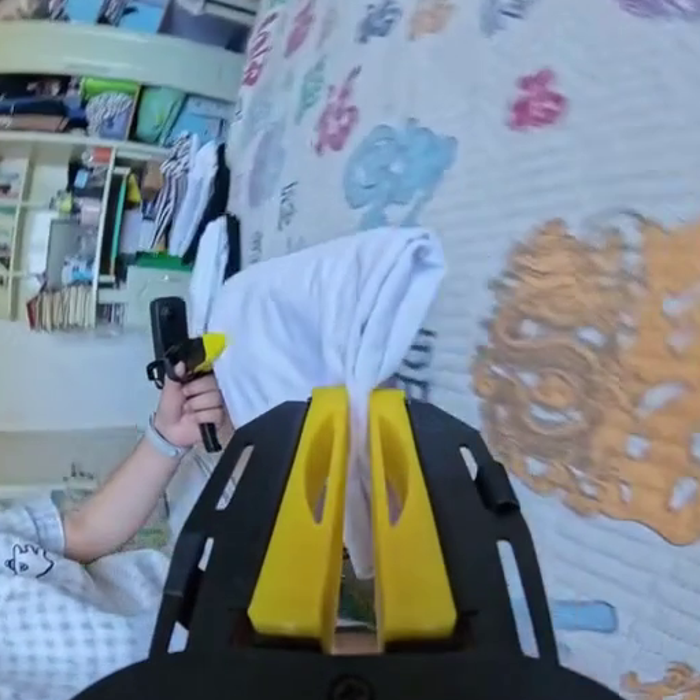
Prompt: Tell me the distance from the camera to the spot at pixel <96, 374>. Answer in feet.
Response: 8.4 feet

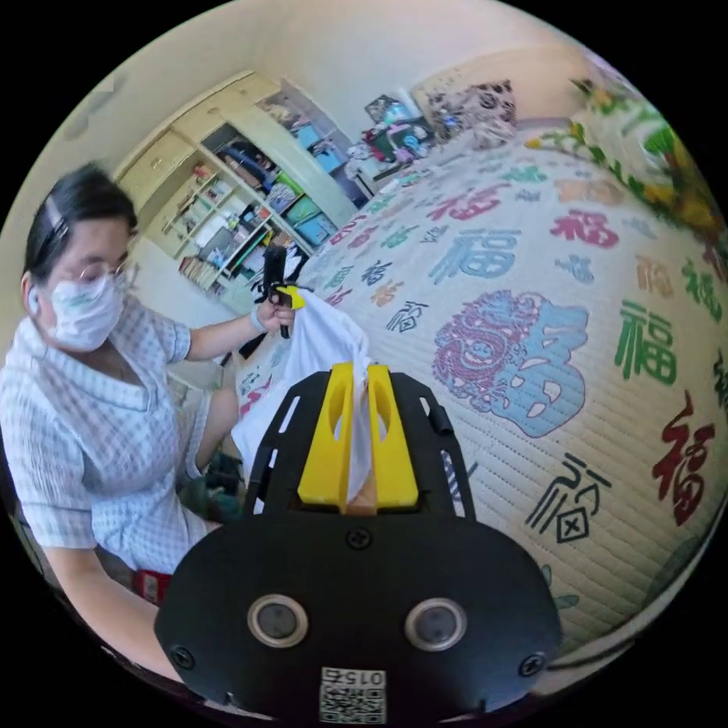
Prompt: Tell me the distance from the camera to the spot at pixel <317, 191>. Answer in feet.
Response: 6.8 feet

